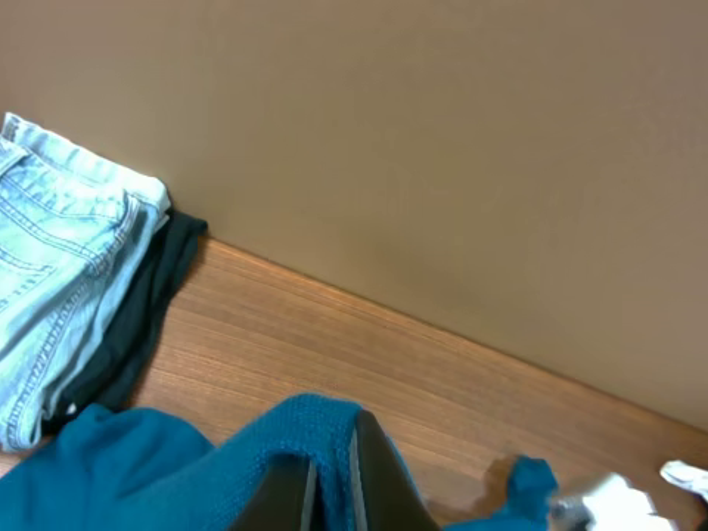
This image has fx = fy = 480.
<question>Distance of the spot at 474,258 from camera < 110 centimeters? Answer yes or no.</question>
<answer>yes</answer>
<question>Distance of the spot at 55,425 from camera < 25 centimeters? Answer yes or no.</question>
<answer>no</answer>
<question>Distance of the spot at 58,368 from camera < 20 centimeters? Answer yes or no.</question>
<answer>no</answer>
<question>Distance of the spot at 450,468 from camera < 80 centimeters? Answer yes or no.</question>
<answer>yes</answer>
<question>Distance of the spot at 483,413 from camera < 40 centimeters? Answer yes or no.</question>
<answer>no</answer>
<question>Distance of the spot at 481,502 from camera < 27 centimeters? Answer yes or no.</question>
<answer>no</answer>
